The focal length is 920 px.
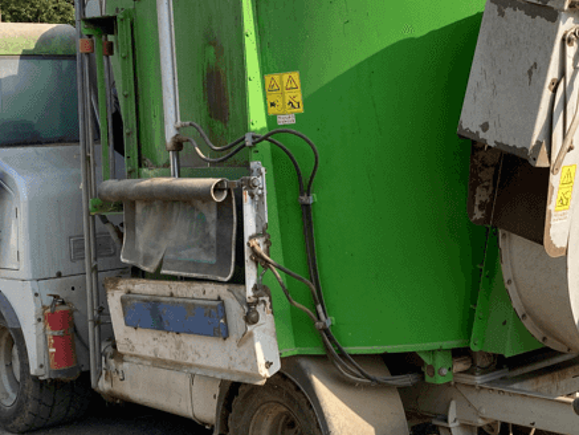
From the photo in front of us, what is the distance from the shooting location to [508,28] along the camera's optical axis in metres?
3.50

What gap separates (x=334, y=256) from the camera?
4.21 meters

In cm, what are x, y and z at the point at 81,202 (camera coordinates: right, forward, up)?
(-134, 628, 11)

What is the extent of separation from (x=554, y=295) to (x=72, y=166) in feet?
12.6

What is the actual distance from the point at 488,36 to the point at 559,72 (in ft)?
1.21

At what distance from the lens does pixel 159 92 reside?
4988 mm

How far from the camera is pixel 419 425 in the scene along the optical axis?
15.9ft

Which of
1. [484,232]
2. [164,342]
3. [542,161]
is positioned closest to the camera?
[542,161]

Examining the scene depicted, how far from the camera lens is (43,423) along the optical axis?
642cm

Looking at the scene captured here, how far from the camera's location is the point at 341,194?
4163mm

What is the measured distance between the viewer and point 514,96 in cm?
346

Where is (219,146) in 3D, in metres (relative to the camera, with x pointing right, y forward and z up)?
(-0.34, 4.60, 0.35)

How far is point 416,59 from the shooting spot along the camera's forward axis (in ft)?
13.0

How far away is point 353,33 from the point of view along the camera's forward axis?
4026mm

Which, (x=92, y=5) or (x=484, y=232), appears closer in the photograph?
(x=484, y=232)

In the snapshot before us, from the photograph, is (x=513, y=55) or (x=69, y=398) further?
(x=69, y=398)

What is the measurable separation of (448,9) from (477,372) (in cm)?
166

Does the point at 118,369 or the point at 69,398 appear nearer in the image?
the point at 118,369

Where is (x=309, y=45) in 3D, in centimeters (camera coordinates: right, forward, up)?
(9, 413, 77)

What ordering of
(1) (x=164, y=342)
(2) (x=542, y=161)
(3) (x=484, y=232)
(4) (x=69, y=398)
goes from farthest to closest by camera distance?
(4) (x=69, y=398), (1) (x=164, y=342), (3) (x=484, y=232), (2) (x=542, y=161)

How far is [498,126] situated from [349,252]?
3.27 ft

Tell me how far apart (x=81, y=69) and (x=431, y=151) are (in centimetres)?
268

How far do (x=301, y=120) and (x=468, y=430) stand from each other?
163 centimetres
